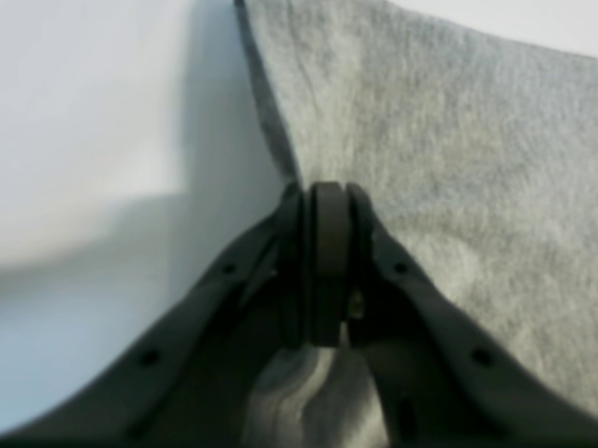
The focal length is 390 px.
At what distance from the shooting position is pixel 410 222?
0.365 ft

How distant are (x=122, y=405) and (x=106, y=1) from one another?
99 millimetres

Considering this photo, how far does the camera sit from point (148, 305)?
0.337ft

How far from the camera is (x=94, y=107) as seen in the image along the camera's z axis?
0.333ft

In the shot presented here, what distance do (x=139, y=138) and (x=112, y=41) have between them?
0.025 m

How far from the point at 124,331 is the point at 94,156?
46 millimetres

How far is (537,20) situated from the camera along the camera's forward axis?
0.457 ft

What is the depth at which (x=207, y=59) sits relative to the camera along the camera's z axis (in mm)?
110

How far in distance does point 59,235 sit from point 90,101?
0.035m

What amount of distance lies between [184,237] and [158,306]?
0.019 metres

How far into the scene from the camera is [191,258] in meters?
0.107

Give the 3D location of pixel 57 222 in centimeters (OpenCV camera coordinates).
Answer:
(-6.0, 0.0, 10.0)

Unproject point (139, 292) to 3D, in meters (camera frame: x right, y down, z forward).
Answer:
(-0.042, 0.018, 0.102)

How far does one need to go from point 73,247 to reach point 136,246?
1.5cm

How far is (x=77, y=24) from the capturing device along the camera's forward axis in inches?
3.95

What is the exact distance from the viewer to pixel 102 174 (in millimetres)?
102

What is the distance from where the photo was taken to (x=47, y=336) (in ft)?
0.317

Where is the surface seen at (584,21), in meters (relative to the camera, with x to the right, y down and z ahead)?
(0.111, -0.079, 0.144)
